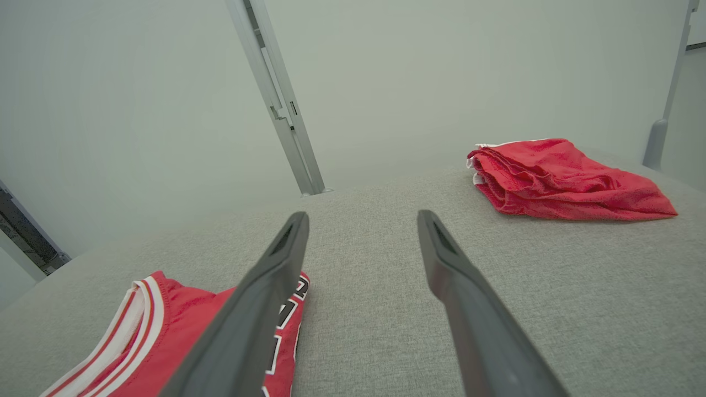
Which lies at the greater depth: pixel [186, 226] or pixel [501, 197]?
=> Pixel [186, 226]
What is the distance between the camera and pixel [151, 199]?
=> 867 mm
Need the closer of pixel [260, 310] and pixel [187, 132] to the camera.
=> Pixel [260, 310]
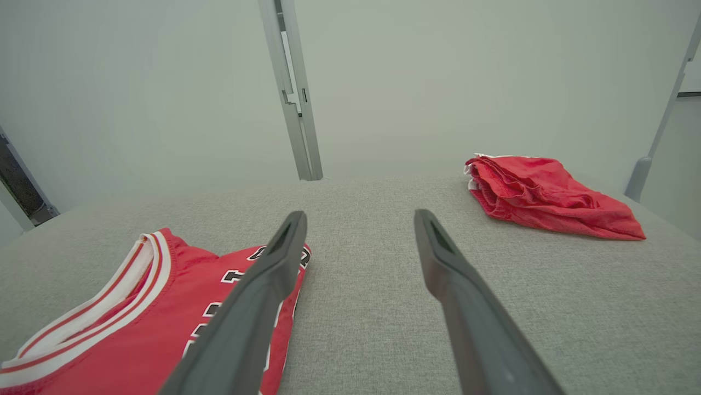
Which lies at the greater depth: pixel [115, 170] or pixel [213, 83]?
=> Pixel [115, 170]
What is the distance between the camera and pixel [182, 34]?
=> 677 mm
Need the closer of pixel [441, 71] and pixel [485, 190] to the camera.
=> Pixel [485, 190]
